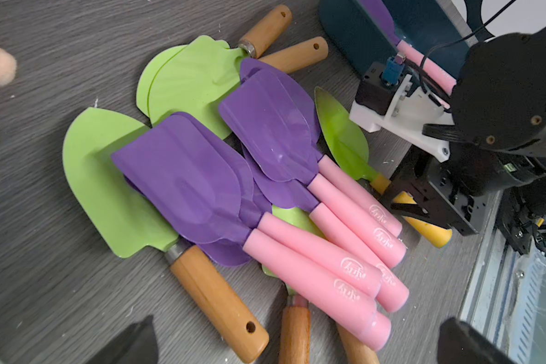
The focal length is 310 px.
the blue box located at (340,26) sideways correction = Right: 0.06 metres.
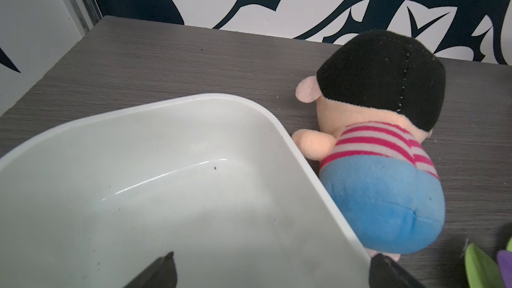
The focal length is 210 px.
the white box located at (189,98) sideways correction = Left: 0.06 metres.
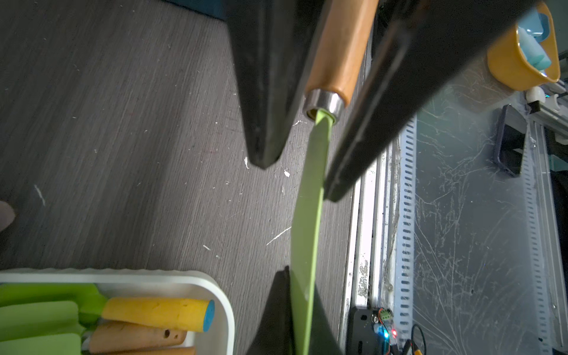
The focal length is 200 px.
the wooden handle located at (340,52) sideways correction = Right: 0.02 metres.
